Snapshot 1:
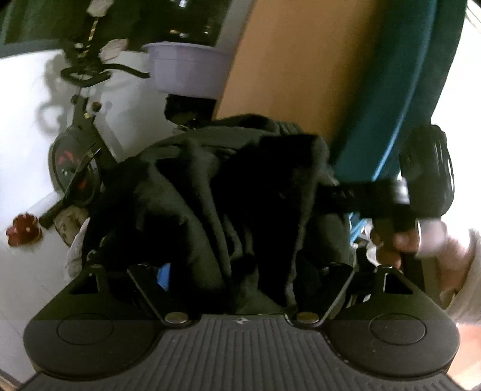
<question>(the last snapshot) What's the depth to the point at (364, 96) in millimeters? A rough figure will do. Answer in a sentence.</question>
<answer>The distance from the camera to the point at (364, 96) is 351 millimeters.</answer>
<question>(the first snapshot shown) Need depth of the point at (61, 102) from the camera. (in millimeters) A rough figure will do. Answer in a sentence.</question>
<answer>The z-distance from the camera to the point at (61, 102) is 936 millimeters.</answer>
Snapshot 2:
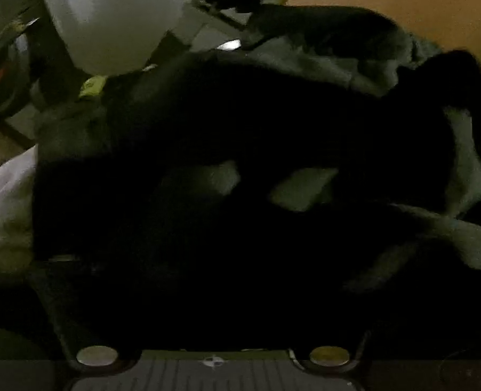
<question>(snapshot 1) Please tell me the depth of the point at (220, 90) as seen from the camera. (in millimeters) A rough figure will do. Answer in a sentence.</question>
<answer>Looking through the camera, the point at (220, 90) is about 656 millimeters away.</answer>
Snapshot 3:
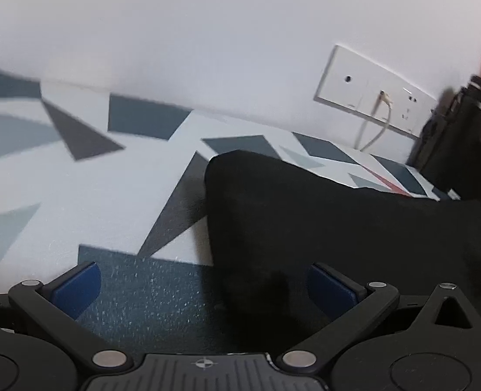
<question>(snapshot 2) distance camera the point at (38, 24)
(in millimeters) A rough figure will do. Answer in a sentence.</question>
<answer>The point at (38, 24) is at a depth of 867 millimeters.</answer>
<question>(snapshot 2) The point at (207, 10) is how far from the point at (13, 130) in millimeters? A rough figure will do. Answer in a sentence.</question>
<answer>Taking depth into account, the point at (13, 130) and the point at (207, 10) are 810 millimeters apart.</answer>
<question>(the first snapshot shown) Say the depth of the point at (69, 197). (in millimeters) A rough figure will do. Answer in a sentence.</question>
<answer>Seen from the camera, the point at (69, 197) lies at a depth of 1056 millimeters.</answer>
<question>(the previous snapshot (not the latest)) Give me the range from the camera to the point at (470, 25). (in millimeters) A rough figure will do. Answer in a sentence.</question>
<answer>The distance from the camera to the point at (470, 25) is 354 millimeters.</answer>
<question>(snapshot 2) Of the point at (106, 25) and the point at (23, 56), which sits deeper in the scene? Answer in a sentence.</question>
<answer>Measured from the camera, the farther of the point at (106, 25) and the point at (23, 56) is the point at (106, 25).</answer>
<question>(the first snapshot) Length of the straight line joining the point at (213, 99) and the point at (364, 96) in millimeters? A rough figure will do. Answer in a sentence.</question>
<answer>The distance of the point at (213, 99) from the point at (364, 96) is about 503 millimeters.</answer>
